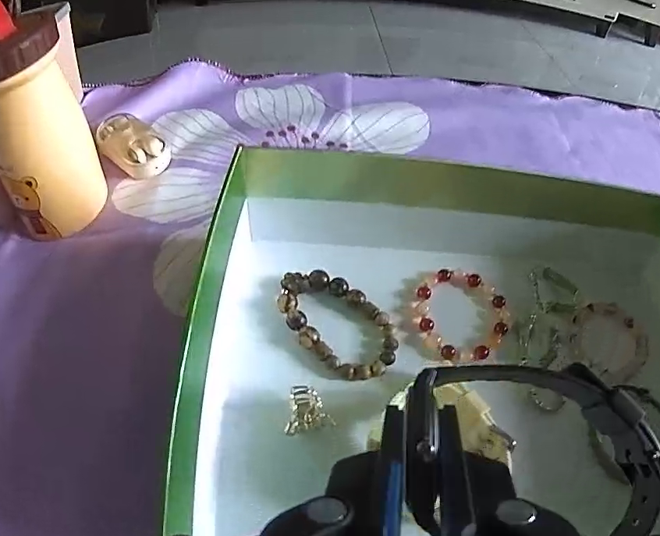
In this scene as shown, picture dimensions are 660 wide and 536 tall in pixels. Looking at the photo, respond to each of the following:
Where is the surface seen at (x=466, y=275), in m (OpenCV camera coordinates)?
(0.081, 0.004, 0.276)

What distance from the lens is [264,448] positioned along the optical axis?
21.6 centimetres

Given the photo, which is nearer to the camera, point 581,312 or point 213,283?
point 213,283

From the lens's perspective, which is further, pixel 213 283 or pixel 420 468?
pixel 213 283

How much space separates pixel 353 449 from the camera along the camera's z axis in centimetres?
21.7

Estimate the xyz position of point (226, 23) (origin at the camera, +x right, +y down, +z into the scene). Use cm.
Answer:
(-37.6, -81.3, 144.3)

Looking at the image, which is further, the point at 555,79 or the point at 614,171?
the point at 555,79

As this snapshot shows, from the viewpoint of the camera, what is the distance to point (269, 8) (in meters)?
1.521

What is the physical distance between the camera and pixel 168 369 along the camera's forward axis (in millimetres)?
240

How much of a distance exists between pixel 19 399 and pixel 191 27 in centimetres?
151.7

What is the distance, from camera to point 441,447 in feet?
0.312

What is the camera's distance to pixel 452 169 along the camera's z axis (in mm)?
239

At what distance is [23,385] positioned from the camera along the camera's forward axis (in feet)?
0.747

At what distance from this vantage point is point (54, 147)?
250mm

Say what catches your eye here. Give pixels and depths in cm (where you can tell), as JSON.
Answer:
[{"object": "brown bead bracelet", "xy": [336, 321]}, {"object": "small gold clip", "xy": [306, 411], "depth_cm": 21.3}, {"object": "small cream case", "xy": [133, 150], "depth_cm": 31.8}, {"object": "black wristwatch", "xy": [629, 434], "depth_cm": 9.8}, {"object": "purple flowered cloth", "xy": [12, 395], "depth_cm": 22.3}, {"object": "brown lid", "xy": [15, 55]}]

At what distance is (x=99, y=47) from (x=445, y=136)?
1.478 metres

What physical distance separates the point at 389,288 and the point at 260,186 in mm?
93

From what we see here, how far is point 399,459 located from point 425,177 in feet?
0.585
